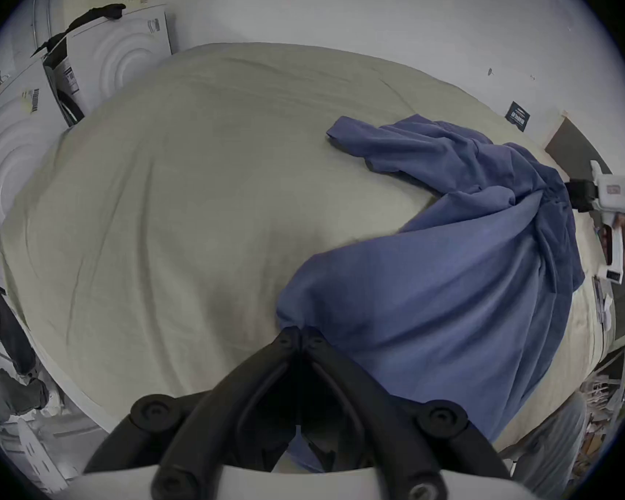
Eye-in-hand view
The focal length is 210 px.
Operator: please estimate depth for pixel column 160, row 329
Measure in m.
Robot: About 0.109 meters.
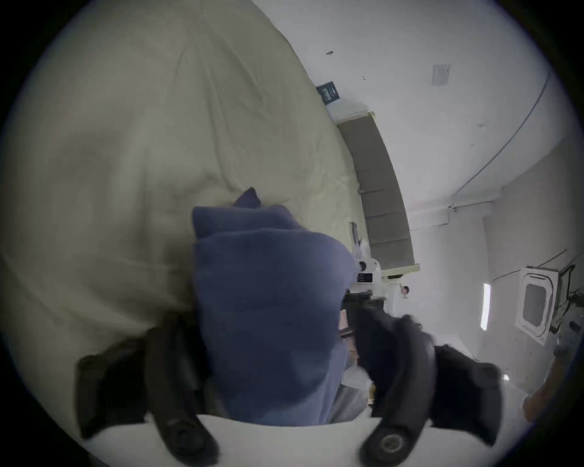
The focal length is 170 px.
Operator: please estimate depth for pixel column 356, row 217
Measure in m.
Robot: About 0.790 meters.
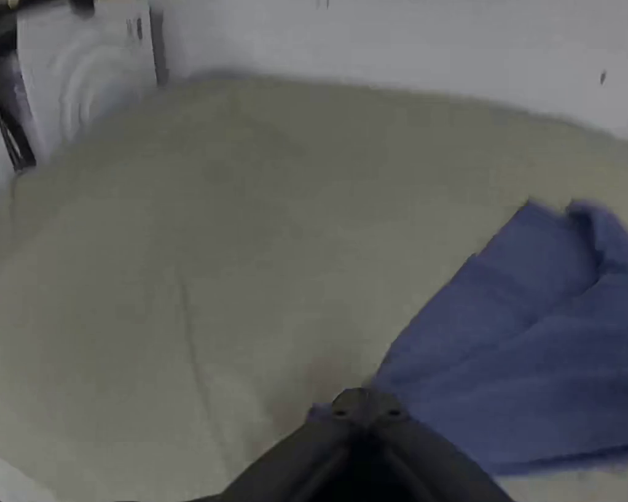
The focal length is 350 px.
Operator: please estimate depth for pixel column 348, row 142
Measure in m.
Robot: About 0.588 meters.
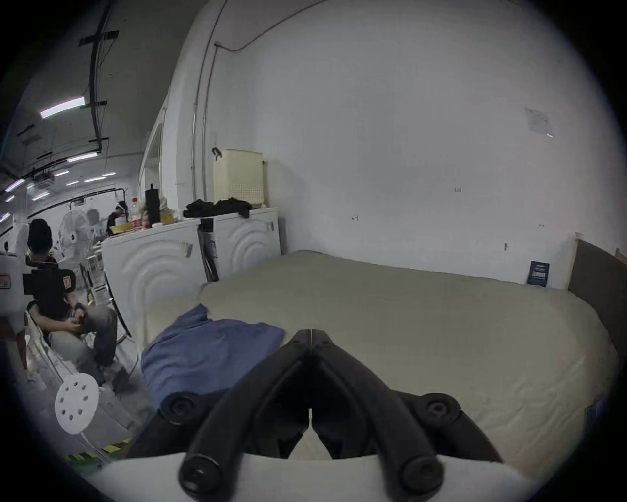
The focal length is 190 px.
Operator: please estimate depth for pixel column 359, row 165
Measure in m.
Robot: About 1.091 meters.
